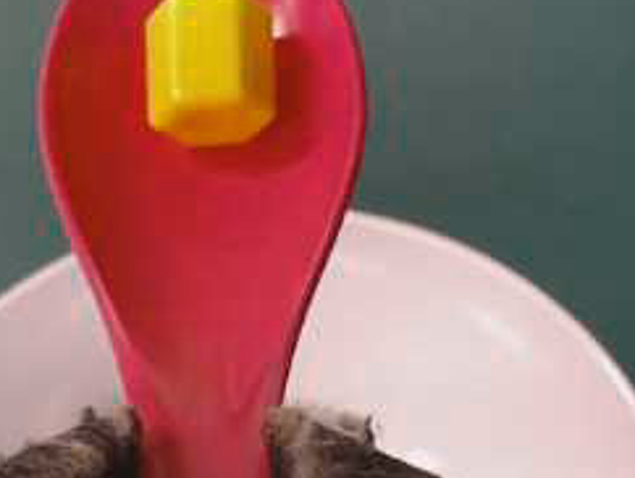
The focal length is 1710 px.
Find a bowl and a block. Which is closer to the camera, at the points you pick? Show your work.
Bowl: at (502, 376), depth ~ 33.5 cm
Block: at (213, 66), depth ~ 14.8 cm
Depths: 14.8 < 33.5
Closer to the camera: block
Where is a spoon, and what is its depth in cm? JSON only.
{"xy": [203, 232], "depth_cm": 15.2}
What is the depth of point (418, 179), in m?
0.414
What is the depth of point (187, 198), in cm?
15.4
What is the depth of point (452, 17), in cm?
43.7
